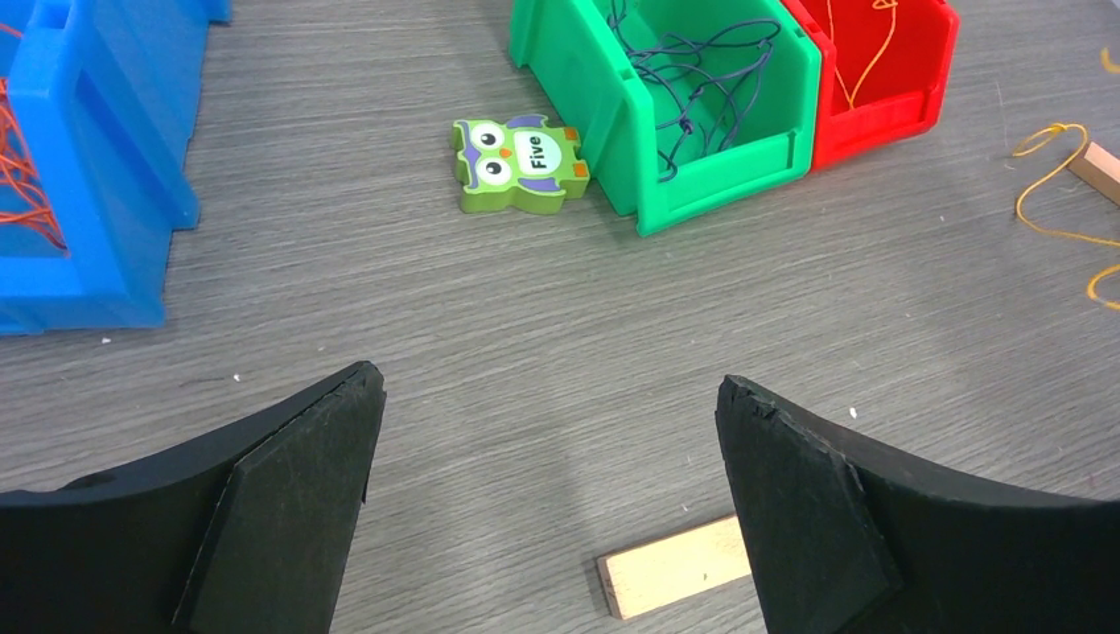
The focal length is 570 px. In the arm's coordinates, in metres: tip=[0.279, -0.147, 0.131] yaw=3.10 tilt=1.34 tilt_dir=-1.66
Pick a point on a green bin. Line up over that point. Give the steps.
Green bin: pixel (565, 45)
Where the gripper would land: (497, 477)
Gap right in the picture ≈ 0.020 m
Gap up in the picture ≈ 0.215 m
Picture right, in the arm's axes = (cos(yaw), sin(yaw)) = (cos(3.10), sin(3.10)) = (-0.999, 0.042)
Picture up, in the arm's axes = (-sin(yaw), cos(yaw)) = (-0.042, -0.999)
Move = gap right * picture right + gap up * picture up = 0.020 * (-0.999, 0.042) + 0.215 * (-0.042, -0.999) = (-0.029, -0.214) m
Goal = tip + move = (0.279, -0.147) + (-0.029, -0.214) = (0.250, -0.361) m
Length of the move = sqrt((-0.029)^2 + (-0.214)^2) = 0.216 m
Lined up to begin with (within 0.02 m)? 0.216 >= 0.02, so no
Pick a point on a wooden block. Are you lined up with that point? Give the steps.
Wooden block: pixel (690, 562)
Where the gripper would land: (497, 477)
Gap right in the picture ≈ 0.083 m
Gap up in the picture ≈ -0.036 m
Picture right, in the arm's axes = (cos(yaw), sin(yaw)) = (cos(3.10), sin(3.10)) = (-0.999, 0.042)
Picture up, in the arm's axes = (-sin(yaw), cos(yaw)) = (-0.042, -0.999)
Move = gap right * picture right + gap up * picture up = 0.083 * (-0.999, 0.042) + (-0.036) * (-0.042, -0.999) = (-0.081, 0.039) m
Goal = tip + move = (0.279, -0.147) + (-0.081, 0.039) = (0.198, -0.108) m
Length of the move = sqrt((-0.081)^2 + 0.039^2) = 0.090 m
Lined up (within 0.02 m)? 0.090 >= 0.02, so no
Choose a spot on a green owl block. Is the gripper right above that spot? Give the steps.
Green owl block: pixel (519, 165)
Where the gripper would land: (497, 477)
Gap right in the picture ≈ 0.002 m
Gap up in the picture ≈ 0.156 m
Picture right, in the arm's axes = (cos(yaw), sin(yaw)) = (cos(3.10), sin(3.10)) = (-0.999, 0.042)
Picture up, in the arm's axes = (-sin(yaw), cos(yaw)) = (-0.042, -0.999)
Move = gap right * picture right + gap up * picture up = 0.002 * (-0.999, 0.042) + 0.156 * (-0.042, -0.999) = (-0.009, -0.156) m
Goal = tip + move = (0.279, -0.147) + (-0.009, -0.156) = (0.270, -0.303) m
Length of the move = sqrt((-0.009)^2 + (-0.156)^2) = 0.156 m
Lined up (within 0.02 m)? 0.156 >= 0.02, so no
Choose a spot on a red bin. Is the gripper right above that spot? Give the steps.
Red bin: pixel (884, 40)
Where the gripper would land: (497, 477)
Gap right in the picture ≈ 0.243 m
Gap up in the picture ≈ 0.288 m
Picture right, in the arm's axes = (cos(yaw), sin(yaw)) = (cos(3.10), sin(3.10)) = (-0.999, 0.042)
Picture up, in the arm's axes = (-sin(yaw), cos(yaw)) = (-0.042, -0.999)
Move = gap right * picture right + gap up * picture up = 0.243 * (-0.999, 0.042) + 0.288 * (-0.042, -0.999) = (-0.255, -0.278) m
Goal = tip + move = (0.279, -0.147) + (-0.255, -0.278) = (0.024, -0.425) m
Length of the move = sqrt((-0.255)^2 + (-0.278)^2) = 0.377 m
Lined up (within 0.02 m)? 0.377 >= 0.02, so no
